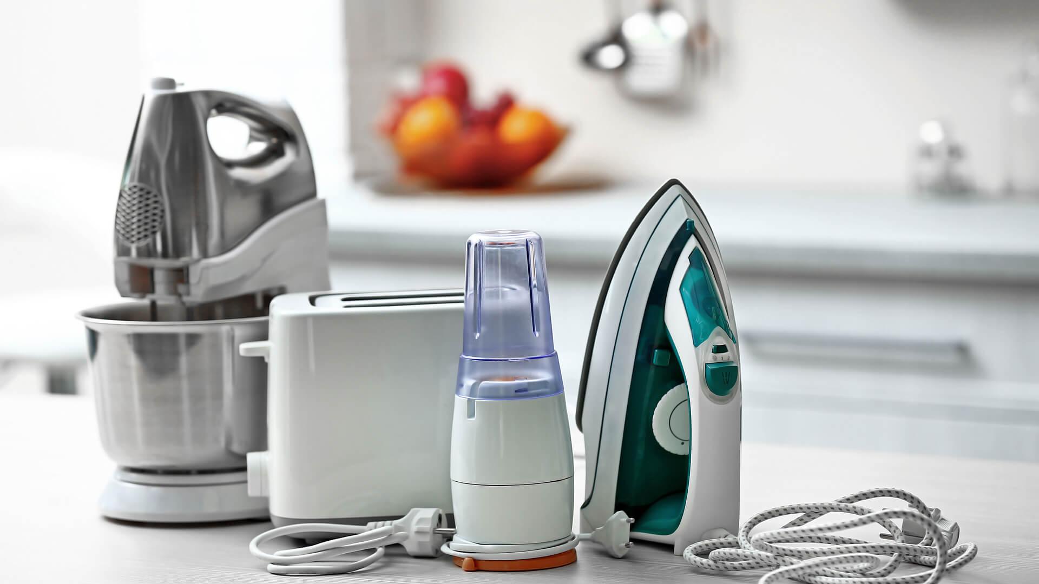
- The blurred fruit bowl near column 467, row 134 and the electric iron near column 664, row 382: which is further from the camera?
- the blurred fruit bowl
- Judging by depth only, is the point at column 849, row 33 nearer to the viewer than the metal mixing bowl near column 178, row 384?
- no
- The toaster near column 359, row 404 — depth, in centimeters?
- approximately 123.3 cm
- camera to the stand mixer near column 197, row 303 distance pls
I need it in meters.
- approximately 1.331 m
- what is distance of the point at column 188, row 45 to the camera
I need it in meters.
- approximately 3.177 m
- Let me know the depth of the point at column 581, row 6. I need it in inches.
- approximately 124.4 in
